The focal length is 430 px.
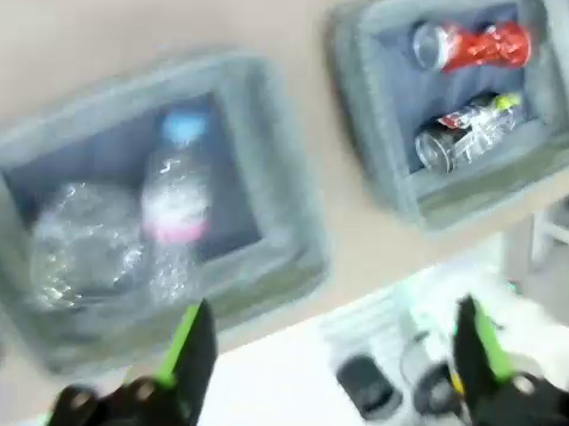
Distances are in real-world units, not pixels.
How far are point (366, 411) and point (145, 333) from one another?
46.1 cm

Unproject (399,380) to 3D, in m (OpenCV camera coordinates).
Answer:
(0.225, 0.334, 0.795)

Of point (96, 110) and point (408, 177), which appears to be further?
point (408, 177)

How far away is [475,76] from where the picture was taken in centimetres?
43.5

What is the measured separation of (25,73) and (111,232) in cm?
15.6

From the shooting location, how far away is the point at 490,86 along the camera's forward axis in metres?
0.446

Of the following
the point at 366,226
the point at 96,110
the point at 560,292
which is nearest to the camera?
the point at 96,110

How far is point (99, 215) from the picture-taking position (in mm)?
323

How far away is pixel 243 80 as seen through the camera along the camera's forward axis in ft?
1.126

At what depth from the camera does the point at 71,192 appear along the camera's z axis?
32.0 cm

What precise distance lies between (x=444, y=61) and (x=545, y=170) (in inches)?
7.08

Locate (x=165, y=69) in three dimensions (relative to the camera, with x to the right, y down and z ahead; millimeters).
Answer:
(-82, -96, 275)

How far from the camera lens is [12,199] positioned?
329mm

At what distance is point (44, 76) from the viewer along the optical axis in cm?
31.5

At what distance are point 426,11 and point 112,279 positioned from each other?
0.390m

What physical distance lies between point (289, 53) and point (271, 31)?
26 millimetres

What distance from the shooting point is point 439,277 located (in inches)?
27.39

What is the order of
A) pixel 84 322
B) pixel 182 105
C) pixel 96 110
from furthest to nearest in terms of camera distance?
pixel 84 322, pixel 182 105, pixel 96 110

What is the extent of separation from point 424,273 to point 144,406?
664 mm

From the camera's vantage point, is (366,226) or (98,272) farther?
(366,226)

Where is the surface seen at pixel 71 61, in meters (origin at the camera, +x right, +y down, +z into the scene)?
(-0.181, -0.125, 0.318)

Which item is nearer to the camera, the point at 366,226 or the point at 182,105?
the point at 182,105

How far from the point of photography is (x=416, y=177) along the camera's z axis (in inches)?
17.82
